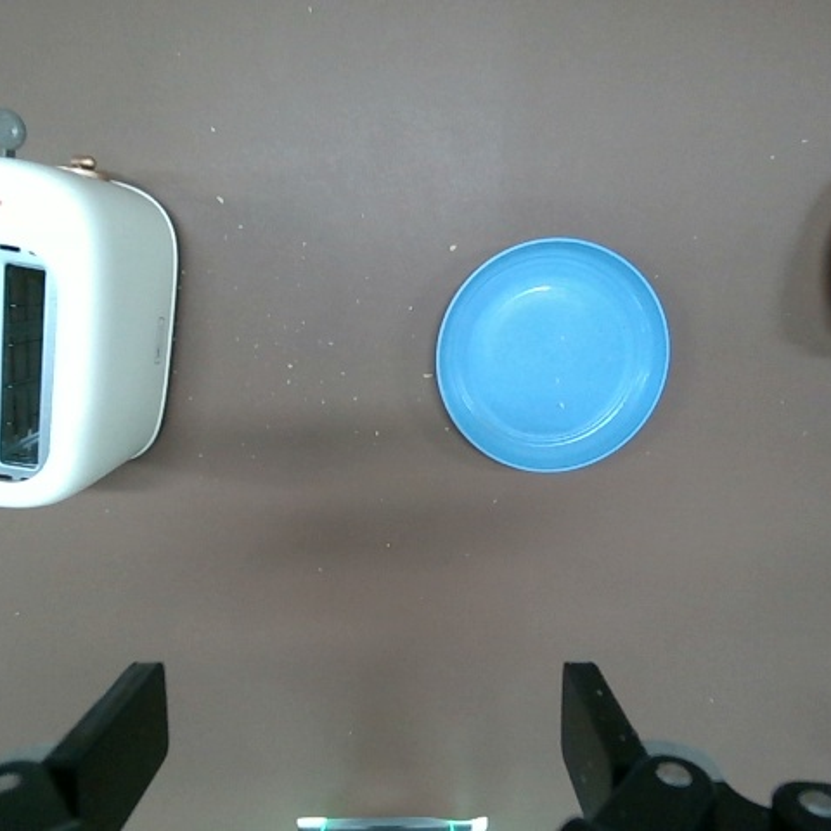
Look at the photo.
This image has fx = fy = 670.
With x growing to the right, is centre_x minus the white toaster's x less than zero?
No
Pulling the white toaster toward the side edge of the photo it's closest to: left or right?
Left
